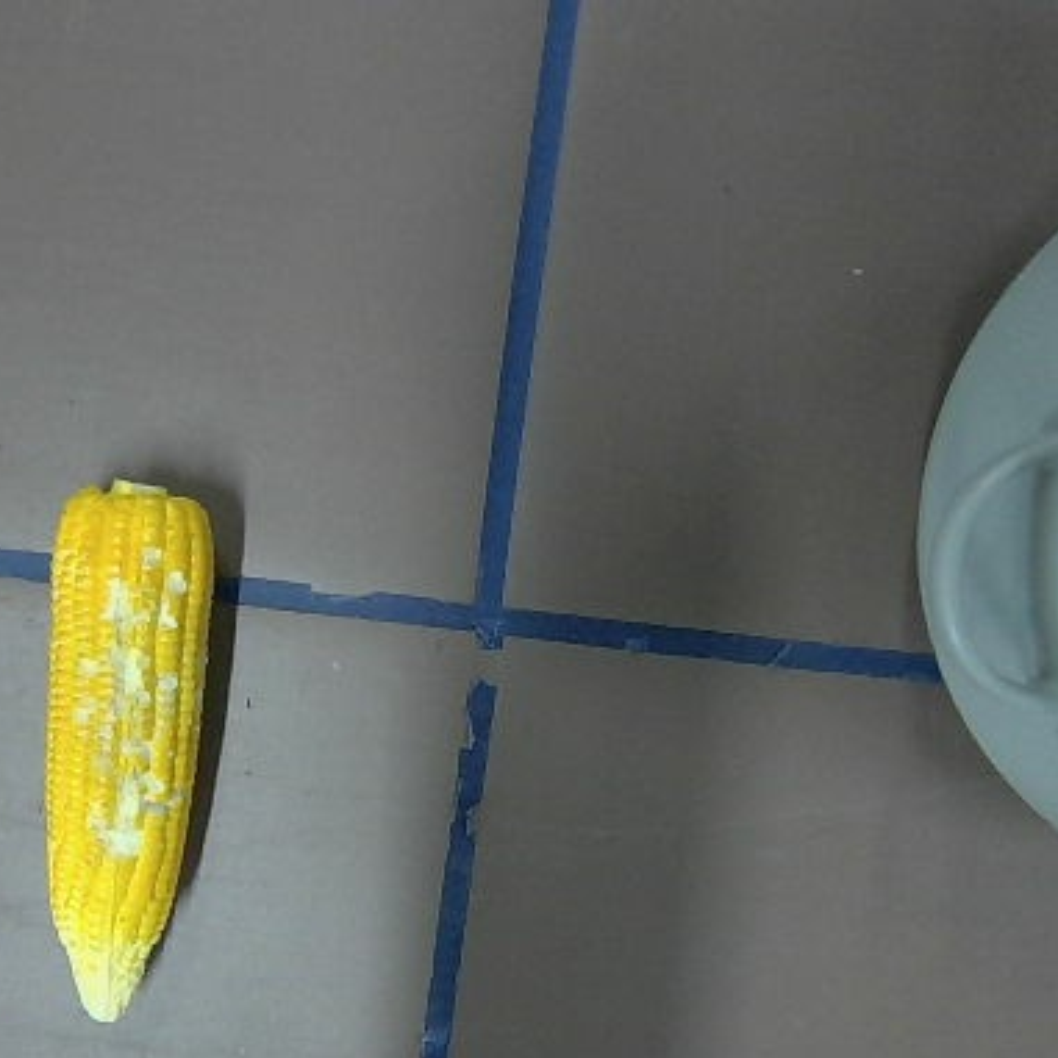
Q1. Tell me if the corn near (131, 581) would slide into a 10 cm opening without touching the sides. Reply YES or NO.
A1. YES

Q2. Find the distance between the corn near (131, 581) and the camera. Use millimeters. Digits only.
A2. 401

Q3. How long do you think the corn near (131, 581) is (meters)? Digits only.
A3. 0.180

